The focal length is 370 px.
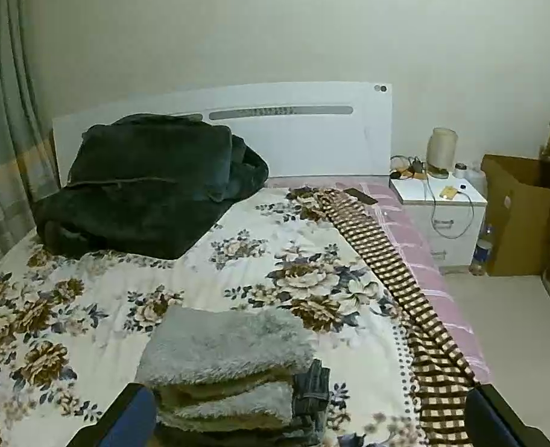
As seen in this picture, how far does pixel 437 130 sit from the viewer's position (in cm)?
219.9

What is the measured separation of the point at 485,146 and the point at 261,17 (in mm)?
1635

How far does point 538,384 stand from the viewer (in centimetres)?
125.9

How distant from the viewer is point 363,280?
3.535 feet

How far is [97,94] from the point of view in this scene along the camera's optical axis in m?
2.123

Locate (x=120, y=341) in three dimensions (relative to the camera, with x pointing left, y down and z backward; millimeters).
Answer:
(415, 297, -912)

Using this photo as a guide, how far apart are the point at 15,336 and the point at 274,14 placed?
6.417ft

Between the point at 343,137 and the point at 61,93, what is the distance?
183.3 cm

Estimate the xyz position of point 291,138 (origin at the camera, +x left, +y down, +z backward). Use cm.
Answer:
(-9.2, -50.3, -219.6)

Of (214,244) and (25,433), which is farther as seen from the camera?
(214,244)

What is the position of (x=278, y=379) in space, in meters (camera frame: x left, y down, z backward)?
(-0.003, 0.237, -0.544)

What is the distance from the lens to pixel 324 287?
1063 mm

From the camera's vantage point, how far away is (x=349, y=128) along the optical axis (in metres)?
2.177

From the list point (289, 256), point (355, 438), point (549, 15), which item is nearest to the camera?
point (355, 438)

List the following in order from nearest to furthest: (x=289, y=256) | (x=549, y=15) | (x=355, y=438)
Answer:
(x=355, y=438), (x=289, y=256), (x=549, y=15)

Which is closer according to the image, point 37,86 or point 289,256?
point 289,256

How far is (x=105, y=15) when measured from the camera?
73.91 inches

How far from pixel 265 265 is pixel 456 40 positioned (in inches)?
72.08

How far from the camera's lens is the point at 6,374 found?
30.83 inches

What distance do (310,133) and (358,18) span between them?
75.6 centimetres

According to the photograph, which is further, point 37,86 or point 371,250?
point 37,86

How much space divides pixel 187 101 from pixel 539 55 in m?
2.238

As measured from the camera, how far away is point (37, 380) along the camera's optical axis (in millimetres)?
779
